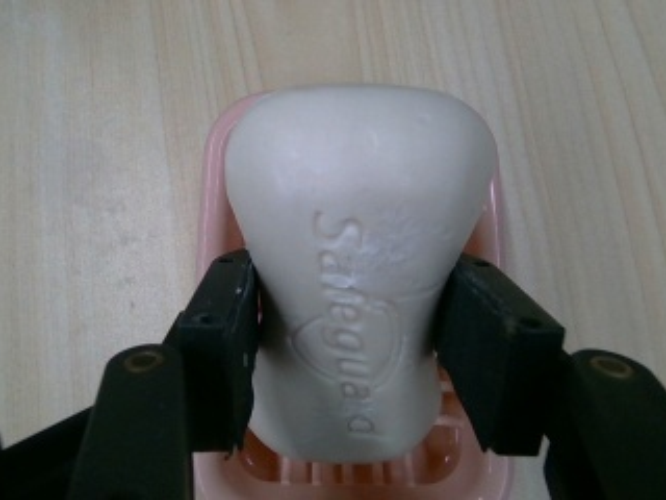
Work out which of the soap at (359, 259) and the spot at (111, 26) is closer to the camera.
soap at (359, 259)
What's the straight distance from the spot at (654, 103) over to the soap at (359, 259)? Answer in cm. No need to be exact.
16
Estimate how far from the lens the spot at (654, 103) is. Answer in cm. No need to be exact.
17
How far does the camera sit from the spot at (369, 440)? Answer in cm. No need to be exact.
8
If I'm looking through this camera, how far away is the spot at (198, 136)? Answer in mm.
165
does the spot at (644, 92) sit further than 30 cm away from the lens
No.
